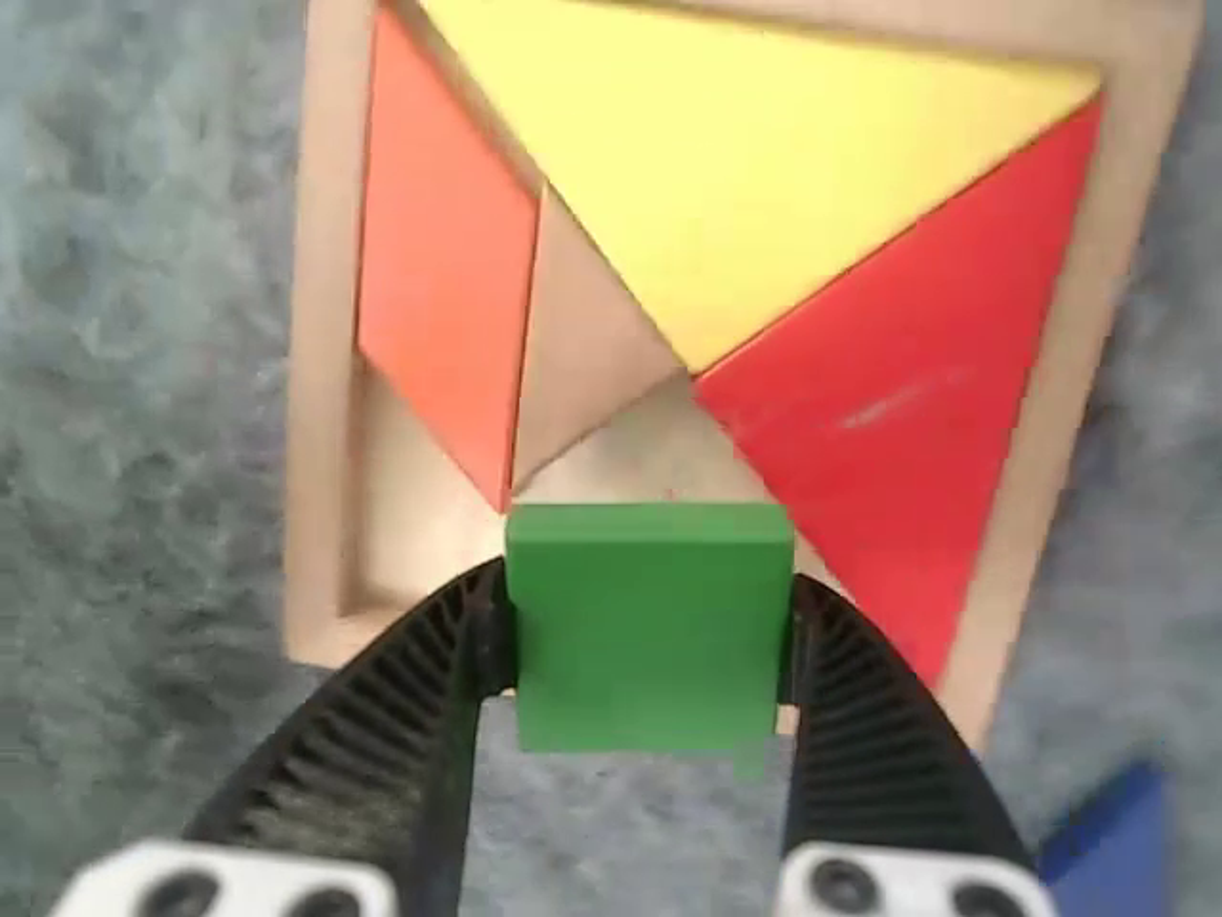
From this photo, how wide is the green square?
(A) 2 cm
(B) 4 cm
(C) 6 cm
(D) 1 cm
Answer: (B)
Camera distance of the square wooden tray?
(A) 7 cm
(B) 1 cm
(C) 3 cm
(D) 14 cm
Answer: (D)
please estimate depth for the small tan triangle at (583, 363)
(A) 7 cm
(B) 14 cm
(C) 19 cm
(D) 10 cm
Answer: (B)
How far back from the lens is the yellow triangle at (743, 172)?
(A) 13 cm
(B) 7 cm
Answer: (A)
